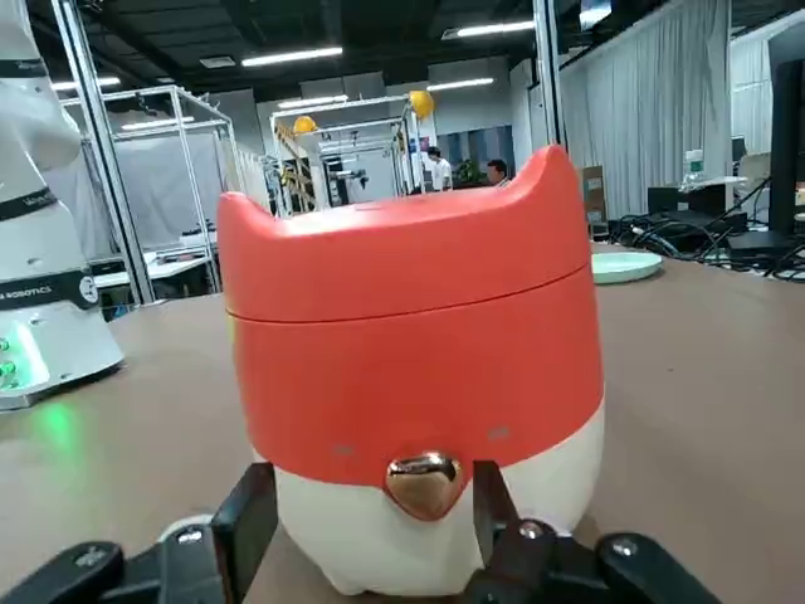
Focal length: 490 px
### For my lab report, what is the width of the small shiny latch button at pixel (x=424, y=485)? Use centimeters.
roughly 2.7 centimeters

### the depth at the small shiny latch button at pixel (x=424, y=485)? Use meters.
Its depth is about 0.165 meters.

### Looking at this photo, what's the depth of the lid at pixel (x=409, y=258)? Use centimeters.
The camera is 15.5 centimeters from the lid at pixel (x=409, y=258).

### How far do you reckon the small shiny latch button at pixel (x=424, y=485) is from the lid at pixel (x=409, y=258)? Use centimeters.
It comes to 7.7 centimeters.

